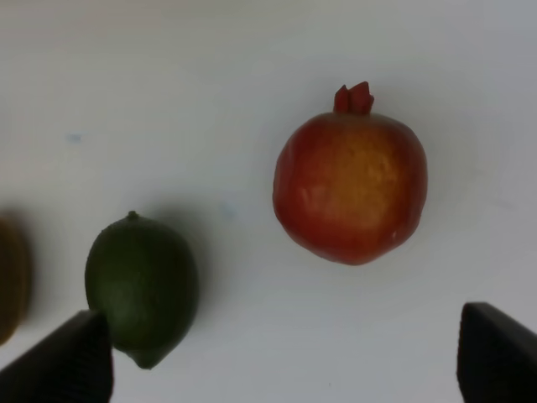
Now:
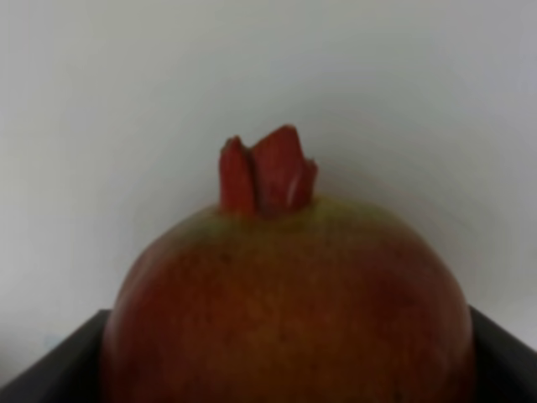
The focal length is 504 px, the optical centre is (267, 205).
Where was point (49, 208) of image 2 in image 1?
[223, 143]
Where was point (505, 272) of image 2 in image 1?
[451, 180]
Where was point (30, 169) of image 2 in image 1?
[217, 124]
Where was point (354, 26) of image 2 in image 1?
[375, 60]
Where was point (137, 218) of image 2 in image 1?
[265, 149]
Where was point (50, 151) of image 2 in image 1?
[227, 115]
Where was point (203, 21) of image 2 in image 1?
[305, 57]
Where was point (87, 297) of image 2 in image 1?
[236, 189]
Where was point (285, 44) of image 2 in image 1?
[343, 68]
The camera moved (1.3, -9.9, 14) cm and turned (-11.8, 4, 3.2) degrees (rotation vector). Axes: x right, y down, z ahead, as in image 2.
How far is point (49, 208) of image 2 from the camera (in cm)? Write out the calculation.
Match in image 1: (223, 143)
Lens distortion: small
Corrected for the turn = (223, 143) rotated by (11.8, -4, -3.2) degrees = (178, 36)
Parallax in y = 36 - 208 = -172 px
Pixels from centre = 36 - 205 = -169 px
Depth = (focal length * move down - pixels from centre * move ahead) / parallax = (504 * (-9.9) - (-169) * 14) / (-172) = (-4989.6 - (-2366)) / (-172) = -2623.6 / (-172) = 15.3 cm
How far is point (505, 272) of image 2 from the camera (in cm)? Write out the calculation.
Match in image 1: (451, 180)
Lens distortion: small
Corrected for the turn = (451, 180) rotated by (11.8, -4, -3.2) degrees = (413, 66)
Parallax in y = 66 - 272 = -206 px
Pixels from centre = 66 - 205 = -139 px
Depth = (focal length * move down - pixels from centre * move ahead) / parallax = (504 * (-9.9) - (-139) * 14) / (-206) = (-4989.6 - (-1946)) / (-206) = -3043.6 / (-206) = 14.8 cm
